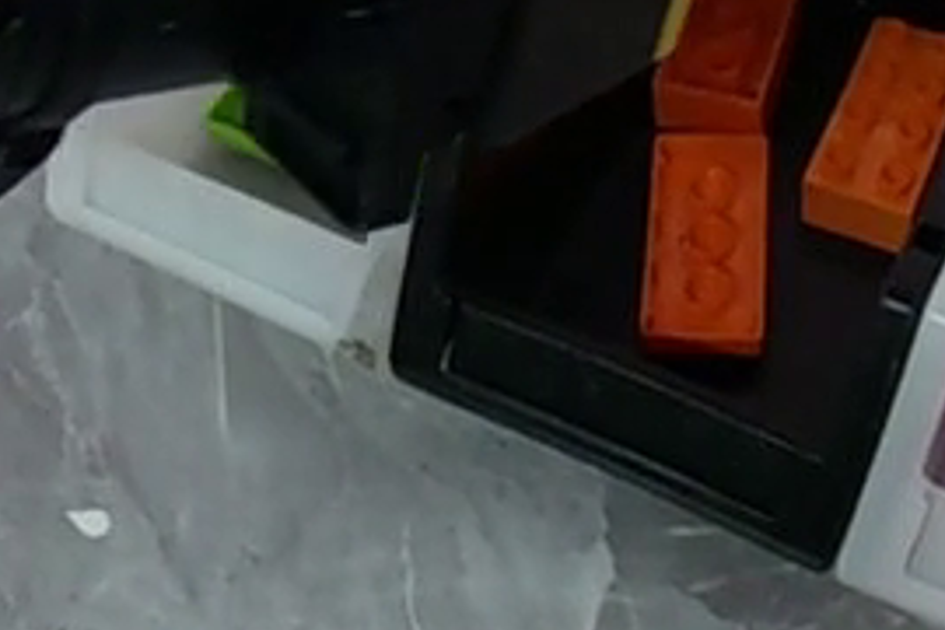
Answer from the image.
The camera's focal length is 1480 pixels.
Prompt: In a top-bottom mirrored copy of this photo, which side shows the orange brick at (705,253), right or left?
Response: right

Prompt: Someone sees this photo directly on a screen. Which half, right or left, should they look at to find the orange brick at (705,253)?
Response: right

